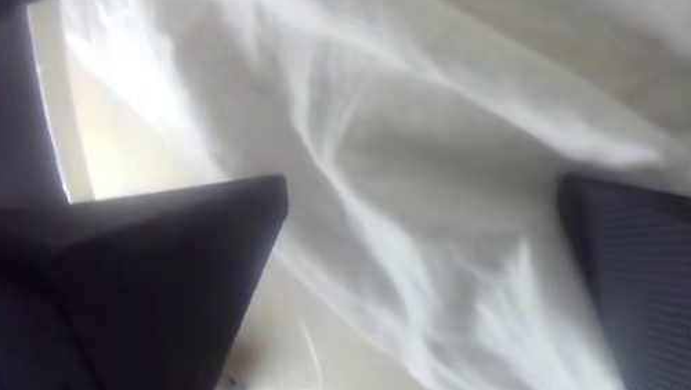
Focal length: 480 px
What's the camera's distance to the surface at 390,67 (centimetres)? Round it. 11
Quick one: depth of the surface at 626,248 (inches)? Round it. 3
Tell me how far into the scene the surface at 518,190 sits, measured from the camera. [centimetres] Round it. 10
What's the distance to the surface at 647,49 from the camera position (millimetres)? 76
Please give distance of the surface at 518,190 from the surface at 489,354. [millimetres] 51
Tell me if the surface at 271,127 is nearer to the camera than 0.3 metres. yep
